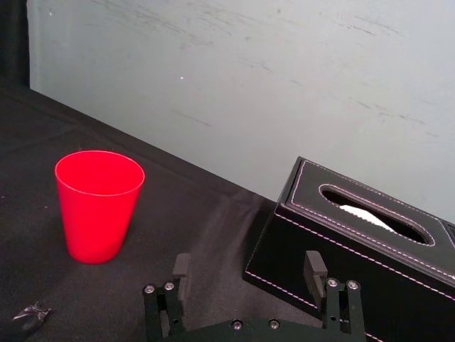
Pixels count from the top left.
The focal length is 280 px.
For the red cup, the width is 2.2 inches.
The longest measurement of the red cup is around 3.7 inches.
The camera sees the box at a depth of 8.4 inches.
